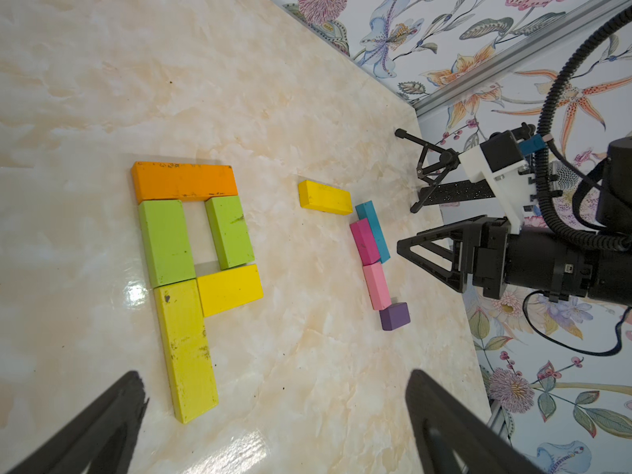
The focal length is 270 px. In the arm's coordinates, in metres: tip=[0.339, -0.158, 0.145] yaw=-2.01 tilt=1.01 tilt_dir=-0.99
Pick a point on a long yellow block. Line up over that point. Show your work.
Long yellow block: at (230, 287)
Where the gripper would land: (156, 362)
Error right in the picture ≈ 0.049 m
Error up in the picture ≈ 0.052 m
Picture right, in the arm's axes = (cos(yaw), sin(yaw)) = (cos(-2.01), sin(-2.01)) = (-0.425, -0.905)
Picture up, in the arm's axes = (-sin(yaw), cos(yaw)) = (0.905, -0.425)
Move = error right × picture right + error up × picture up = 0.049 × (-0.425, -0.905) + 0.052 × (0.905, -0.425) = (0.026, -0.066) m
New position = tip + move = (0.339, -0.158) + (0.026, -0.066) = (0.365, -0.224) m
Length of the move = √(0.026² + (-0.066)²) = 0.071 m
Lined up to begin with (within 0.02 m)? 0.071 ≥ 0.02, so no
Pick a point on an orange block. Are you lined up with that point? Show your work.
Orange block: at (164, 181)
Where the gripper would land: (156, 362)
Error right in the picture ≈ -0.016 m (as if seen from straight overhead; perspective puts the point's pixel right of the landing spot)
Error up in the picture ≈ 0.123 m
Picture right, in the arm's axes = (cos(yaw), sin(yaw)) = (cos(-2.01), sin(-2.01)) = (-0.425, -0.905)
Picture up, in the arm's axes = (-sin(yaw), cos(yaw)) = (0.905, -0.425)
Move = error right × picture right + error up × picture up = -0.016 × (-0.425, -0.905) + 0.123 × (0.905, -0.425) = (0.118, -0.038) m
New position = tip + move = (0.339, -0.158) + (0.118, -0.038) = (0.457, -0.196) m
Length of the move = √(0.118² + (-0.038)²) = 0.124 m
Lined up (within 0.02 m)? 0.124 ≥ 0.02, so no
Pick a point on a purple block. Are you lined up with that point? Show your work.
Purple block: at (393, 316)
Where the gripper would land: (156, 362)
Error right in the picture ≈ 0.319 m
Error up in the picture ≈ 0.039 m
Picture right, in the arm's axes = (cos(yaw), sin(yaw)) = (cos(-2.01), sin(-2.01)) = (-0.425, -0.905)
Picture up, in the arm's axes = (-sin(yaw), cos(yaw)) = (0.905, -0.425)
Move = error right × picture right + error up × picture up = 0.319 × (-0.425, -0.905) + 0.039 × (0.905, -0.425) = (-0.100, -0.305) m
New position = tip + move = (0.339, -0.158) + (-0.100, -0.305) = (0.239, -0.463) m
Length of the move = √((-0.100)² + (-0.305)²) = 0.321 m
Lined up (within 0.02 m)? 0.321 ≥ 0.02, so no
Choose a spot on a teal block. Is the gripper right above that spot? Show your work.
Teal block: at (364, 209)
Where the gripper would land: (156, 362)
Error right in the picture ≈ 0.270 m
Error up in the picture ≈ 0.182 m
Picture right, in the arm's axes = (cos(yaw), sin(yaw)) = (cos(-2.01), sin(-2.01)) = (-0.425, -0.905)
Picture up, in the arm's axes = (-sin(yaw), cos(yaw)) = (0.905, -0.425)
Move = error right × picture right + error up × picture up = 0.270 × (-0.425, -0.905) + 0.182 × (0.905, -0.425) = (0.050, -0.322) m
New position = tip + move = (0.339, -0.158) + (0.050, -0.322) = (0.389, -0.480) m
Length of the move = √(0.050² + (-0.322)²) = 0.326 m
Lined up (within 0.02 m)? 0.326 ≥ 0.02, so no
